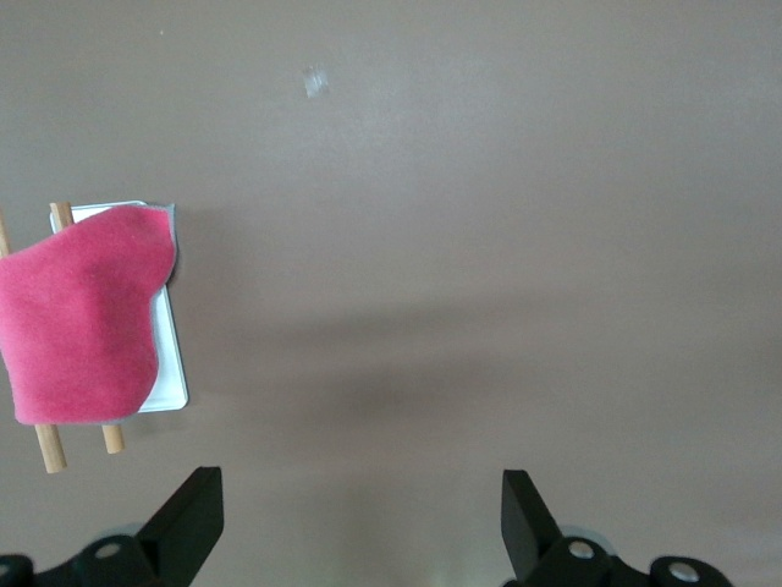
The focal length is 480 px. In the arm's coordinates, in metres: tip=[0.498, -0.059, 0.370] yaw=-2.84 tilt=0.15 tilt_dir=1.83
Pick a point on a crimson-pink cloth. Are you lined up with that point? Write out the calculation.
Crimson-pink cloth: pixel (75, 322)
Spot straight below the gripper: (387, 277)
Error right in the image ≈ -0.274 m
Error up in the image ≈ -0.012 m
Image right, in the arm's axes = (cos(yaw), sin(yaw)) = (cos(-2.84), sin(-2.84)) = (-0.955, -0.297)
Image up, in the arm's axes = (-sin(yaw), cos(yaw)) = (0.297, -0.955)
Move = error right * image right + error up * image up = -0.274 * (-0.955, -0.297) + (-0.012) * (0.297, -0.955) = (0.258, 0.093) m
Goal = tip + move = (0.498, -0.059) + (0.258, 0.093) = (0.756, 0.034) m
Length of the move = sqrt(0.258^2 + 0.093^2) = 0.274 m
Lined up (within 0.02 m)? 0.274 >= 0.02, so no
